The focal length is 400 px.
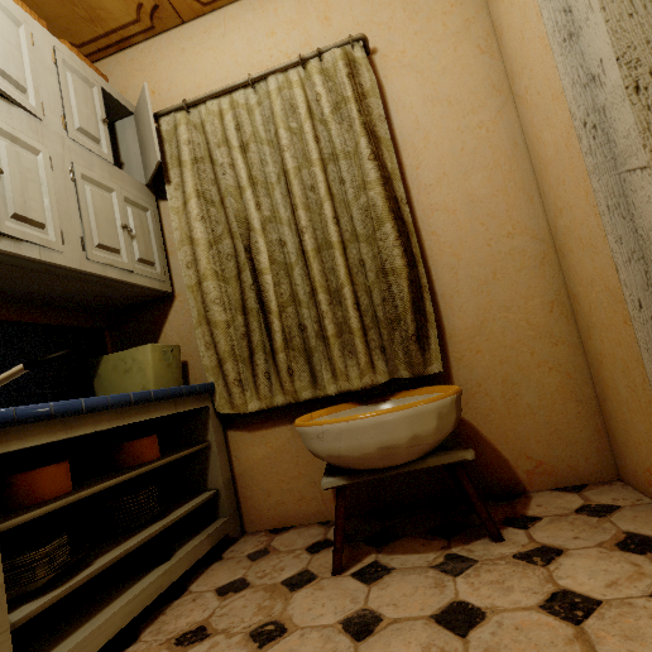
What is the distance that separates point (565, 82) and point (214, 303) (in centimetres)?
175

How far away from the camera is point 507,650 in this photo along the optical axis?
0.92m

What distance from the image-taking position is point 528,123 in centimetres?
185

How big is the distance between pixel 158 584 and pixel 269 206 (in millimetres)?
1728

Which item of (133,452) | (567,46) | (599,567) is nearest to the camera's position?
(599,567)

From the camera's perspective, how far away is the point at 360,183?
197 centimetres

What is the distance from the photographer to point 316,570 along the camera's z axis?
153 cm

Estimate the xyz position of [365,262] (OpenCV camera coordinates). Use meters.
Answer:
(0.20, -0.32, 2.02)

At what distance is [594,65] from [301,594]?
1945mm

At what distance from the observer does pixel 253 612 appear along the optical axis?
134 cm

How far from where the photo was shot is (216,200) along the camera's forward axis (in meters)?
2.26

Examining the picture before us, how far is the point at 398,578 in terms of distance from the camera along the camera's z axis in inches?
53.0

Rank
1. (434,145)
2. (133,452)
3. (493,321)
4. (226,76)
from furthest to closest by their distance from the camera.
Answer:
(226,76)
(434,145)
(493,321)
(133,452)

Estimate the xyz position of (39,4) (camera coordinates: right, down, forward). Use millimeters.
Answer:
(-1496, -1681, 2186)

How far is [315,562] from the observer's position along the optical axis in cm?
160

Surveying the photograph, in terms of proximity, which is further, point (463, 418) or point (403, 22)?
point (403, 22)

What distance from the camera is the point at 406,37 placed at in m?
2.12

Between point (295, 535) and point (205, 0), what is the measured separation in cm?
293

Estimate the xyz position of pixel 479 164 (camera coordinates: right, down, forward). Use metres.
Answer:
(0.76, -0.79, 1.99)

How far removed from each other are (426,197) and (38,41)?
6.06 ft

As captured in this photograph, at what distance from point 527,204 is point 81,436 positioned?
2.40 metres

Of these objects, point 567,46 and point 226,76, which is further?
point 226,76

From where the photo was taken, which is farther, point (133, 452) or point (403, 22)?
point (403, 22)
